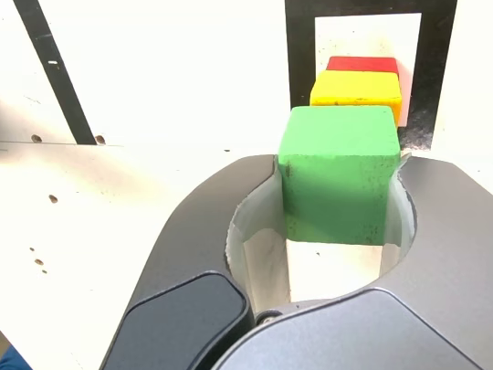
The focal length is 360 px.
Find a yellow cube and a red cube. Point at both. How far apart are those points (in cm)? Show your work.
Yellow cube: pixel (355, 88), depth ≈ 16.5 cm
Red cube: pixel (361, 64), depth ≈ 21.2 cm
Difference in the image plane ≈ 3.1 cm
Depth difference = 21.2 - 16.5 = 4.7 cm
Distance = √(difference in the image plane² + depth difference²) = √(3.1² + 4.7²) = 5.6 cm
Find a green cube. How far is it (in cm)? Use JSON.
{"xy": [339, 173], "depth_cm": 10.8}
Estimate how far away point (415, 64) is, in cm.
21.9
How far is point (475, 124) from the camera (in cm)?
23.2
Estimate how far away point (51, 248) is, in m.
0.397
